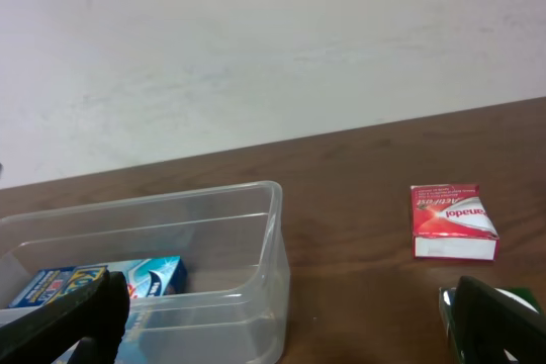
Query: Looking at the gripper camera image, is the red-and-white box at [453, 231] wider than 4 cm? True or false?
Result: true
Query: If the robot picked up the container at [217, 324], which horizontal direction would it need to carry it to reach the red-and-white box at [453, 231]?
Result: right
Query: which way does the container at [217, 324] move in the image to get to the red-and-white box at [453, 231], up or down?
Result: up
